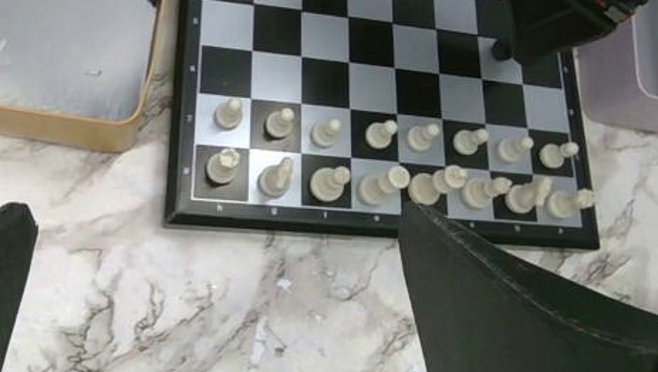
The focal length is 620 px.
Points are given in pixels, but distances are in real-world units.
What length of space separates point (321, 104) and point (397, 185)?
0.224 feet

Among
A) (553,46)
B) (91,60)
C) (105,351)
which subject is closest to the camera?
(105,351)

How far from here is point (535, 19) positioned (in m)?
0.376

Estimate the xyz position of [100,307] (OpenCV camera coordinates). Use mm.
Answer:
(-125, 67, 329)

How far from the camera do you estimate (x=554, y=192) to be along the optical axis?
1.385 feet

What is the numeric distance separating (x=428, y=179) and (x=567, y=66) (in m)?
0.150

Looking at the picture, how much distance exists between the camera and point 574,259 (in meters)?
0.440

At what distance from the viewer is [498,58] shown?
0.434m

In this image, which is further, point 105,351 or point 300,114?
point 300,114

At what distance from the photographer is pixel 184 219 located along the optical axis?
33.9 cm

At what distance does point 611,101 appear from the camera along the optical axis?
1.476ft

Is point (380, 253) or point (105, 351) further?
point (380, 253)

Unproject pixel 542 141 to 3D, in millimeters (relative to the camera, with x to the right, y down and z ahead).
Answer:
(140, -31, 432)

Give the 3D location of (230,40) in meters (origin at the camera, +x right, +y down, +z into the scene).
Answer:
(-0.061, -0.090, 0.371)

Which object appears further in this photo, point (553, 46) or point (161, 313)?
point (553, 46)

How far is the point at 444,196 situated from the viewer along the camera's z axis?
39.7cm

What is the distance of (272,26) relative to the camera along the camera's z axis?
1.254 feet

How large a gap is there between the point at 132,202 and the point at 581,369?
0.305 metres

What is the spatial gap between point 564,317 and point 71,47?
0.338 meters

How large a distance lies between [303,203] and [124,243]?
0.345 ft

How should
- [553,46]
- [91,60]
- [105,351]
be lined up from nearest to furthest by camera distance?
[105,351] → [91,60] → [553,46]

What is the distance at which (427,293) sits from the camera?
13.3cm

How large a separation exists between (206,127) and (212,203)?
46mm
